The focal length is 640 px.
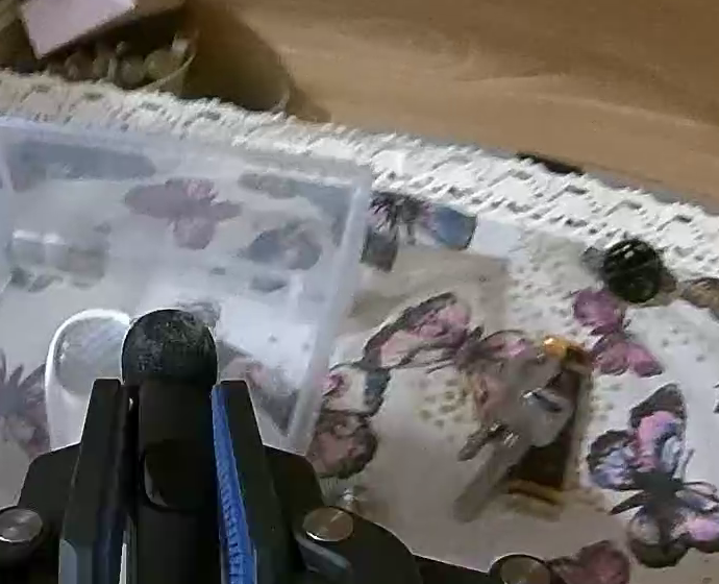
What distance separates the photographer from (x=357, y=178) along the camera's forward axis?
0.749 feet

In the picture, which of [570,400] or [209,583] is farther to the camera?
[570,400]

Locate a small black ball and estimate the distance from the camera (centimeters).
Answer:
(628, 270), 29.2 centimeters

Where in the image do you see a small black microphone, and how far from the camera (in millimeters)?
[171, 390], 121 millimeters

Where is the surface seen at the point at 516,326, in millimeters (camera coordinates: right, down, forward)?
(71, 16, 281)

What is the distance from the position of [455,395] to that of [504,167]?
127 mm

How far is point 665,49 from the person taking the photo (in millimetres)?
332

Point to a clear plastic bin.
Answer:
(346, 221)

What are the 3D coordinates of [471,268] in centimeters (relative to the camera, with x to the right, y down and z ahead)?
(5.4, -1.0, 30.2)

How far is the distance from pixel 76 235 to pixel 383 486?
0.175 m

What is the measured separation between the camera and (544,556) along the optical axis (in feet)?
0.696

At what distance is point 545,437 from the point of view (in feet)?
0.761

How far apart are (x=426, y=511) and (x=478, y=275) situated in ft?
0.389

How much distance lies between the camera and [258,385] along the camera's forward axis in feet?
0.807

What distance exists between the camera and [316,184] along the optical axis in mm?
233

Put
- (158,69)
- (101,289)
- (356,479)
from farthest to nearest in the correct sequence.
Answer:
(158,69) → (101,289) → (356,479)

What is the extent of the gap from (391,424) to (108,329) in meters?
0.111

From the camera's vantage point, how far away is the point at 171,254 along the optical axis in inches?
11.12

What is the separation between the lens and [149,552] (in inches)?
3.87

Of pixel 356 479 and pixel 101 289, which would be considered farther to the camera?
pixel 101 289
